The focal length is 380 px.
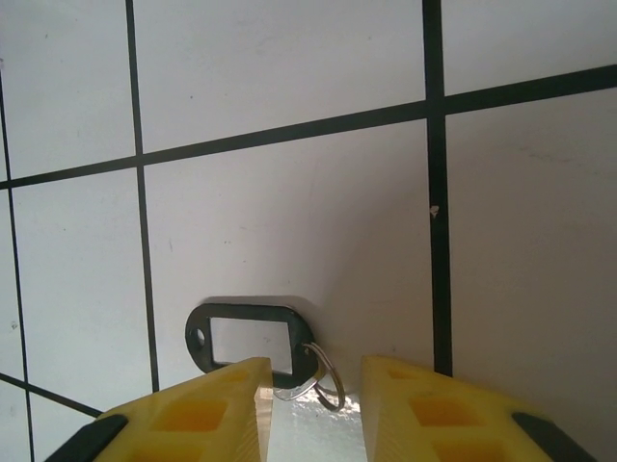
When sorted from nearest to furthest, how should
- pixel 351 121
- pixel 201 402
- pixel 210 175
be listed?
1. pixel 201 402
2. pixel 351 121
3. pixel 210 175

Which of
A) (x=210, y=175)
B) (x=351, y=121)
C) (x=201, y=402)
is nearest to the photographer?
(x=201, y=402)

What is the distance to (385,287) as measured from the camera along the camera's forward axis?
0.294 feet

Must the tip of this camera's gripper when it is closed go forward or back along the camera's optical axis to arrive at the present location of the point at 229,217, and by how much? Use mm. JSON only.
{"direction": "forward", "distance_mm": 19}

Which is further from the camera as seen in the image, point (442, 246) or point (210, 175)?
point (210, 175)

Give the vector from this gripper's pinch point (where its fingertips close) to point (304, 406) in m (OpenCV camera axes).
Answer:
(-0.003, 0.013, 0.011)

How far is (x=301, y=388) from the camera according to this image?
10.3 centimetres

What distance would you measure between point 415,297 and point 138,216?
0.099 metres

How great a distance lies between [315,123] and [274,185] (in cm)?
2.0

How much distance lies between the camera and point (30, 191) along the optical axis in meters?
0.173

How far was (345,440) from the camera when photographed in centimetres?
9.8

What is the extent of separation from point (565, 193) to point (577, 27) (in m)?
0.030

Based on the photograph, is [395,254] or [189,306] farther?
[189,306]

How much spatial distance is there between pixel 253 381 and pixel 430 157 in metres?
0.060

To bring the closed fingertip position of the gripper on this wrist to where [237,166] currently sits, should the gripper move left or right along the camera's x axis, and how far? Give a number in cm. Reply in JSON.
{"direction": "left", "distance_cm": 2.2}

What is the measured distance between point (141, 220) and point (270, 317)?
0.062m

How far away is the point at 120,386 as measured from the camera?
14.7cm

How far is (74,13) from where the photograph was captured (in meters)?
0.145

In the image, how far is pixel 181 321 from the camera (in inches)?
4.98

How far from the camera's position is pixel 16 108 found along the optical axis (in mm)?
174

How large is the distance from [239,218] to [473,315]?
6.7 cm

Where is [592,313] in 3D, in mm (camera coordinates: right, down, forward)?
(52, 14, 69)

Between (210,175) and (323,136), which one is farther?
(210,175)

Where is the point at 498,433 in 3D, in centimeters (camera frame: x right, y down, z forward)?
(2.9, 3.1, 5.8)

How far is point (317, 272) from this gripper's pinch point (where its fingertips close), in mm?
25

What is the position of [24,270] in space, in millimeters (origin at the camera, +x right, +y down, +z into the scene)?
(-136, 17, 181)

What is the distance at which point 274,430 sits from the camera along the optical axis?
0.110m
